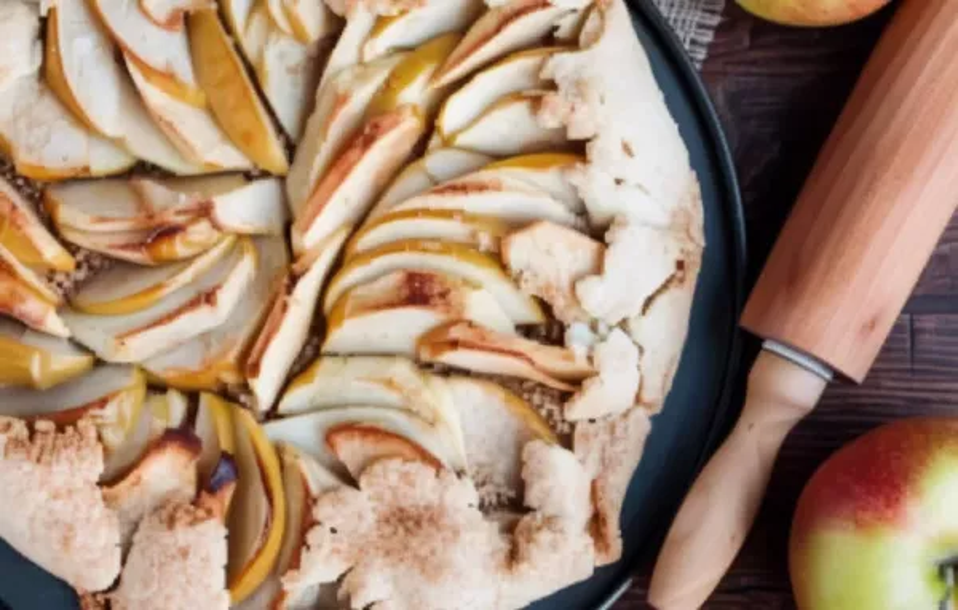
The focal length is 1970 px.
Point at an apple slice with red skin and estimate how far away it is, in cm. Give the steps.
Pixel: (372, 447)
Edges: (326, 441), (441, 463)
Size in pixels = sqrt((441 - 326)^2 + (463 - 441)^2) = 117 px
Real size: about 3.7 cm
Distance = focal length * real size / size in pixels = 1970 * 3.7 / 117 = 62.3 cm
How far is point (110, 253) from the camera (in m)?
0.63
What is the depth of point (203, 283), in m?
0.63
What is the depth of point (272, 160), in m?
0.64
